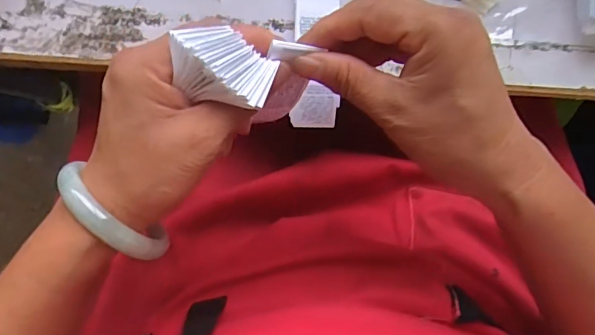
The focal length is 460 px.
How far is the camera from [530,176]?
22.5 cm

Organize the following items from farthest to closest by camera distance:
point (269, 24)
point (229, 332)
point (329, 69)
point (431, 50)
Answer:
point (269, 24) → point (229, 332) → point (329, 69) → point (431, 50)

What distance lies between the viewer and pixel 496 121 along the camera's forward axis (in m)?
0.215

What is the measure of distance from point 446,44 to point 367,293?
0.170 m

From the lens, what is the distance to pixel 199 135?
0.226m

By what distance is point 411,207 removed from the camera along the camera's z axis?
0.379 m

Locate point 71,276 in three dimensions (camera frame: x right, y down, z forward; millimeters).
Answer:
(-114, 55, 233)

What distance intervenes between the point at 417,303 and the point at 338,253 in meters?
0.065

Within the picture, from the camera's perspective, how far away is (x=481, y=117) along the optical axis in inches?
8.38

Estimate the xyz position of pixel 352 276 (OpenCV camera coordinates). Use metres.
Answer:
(0.038, 0.075, 0.315)

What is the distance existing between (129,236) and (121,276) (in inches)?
4.82

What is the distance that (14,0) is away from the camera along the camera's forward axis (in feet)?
0.988

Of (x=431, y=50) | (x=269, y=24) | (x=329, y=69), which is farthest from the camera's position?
(x=269, y=24)

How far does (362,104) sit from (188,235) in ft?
0.581

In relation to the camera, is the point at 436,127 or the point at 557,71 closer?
the point at 436,127

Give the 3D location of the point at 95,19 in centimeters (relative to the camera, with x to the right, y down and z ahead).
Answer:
(-13.7, -10.0, 30.9)

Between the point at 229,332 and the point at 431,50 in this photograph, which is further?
the point at 229,332

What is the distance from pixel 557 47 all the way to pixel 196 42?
0.285 meters

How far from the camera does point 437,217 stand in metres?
0.370

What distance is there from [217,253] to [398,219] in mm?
148

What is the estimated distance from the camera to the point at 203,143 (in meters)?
0.226

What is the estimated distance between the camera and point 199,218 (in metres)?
0.343

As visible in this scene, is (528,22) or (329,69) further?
(528,22)
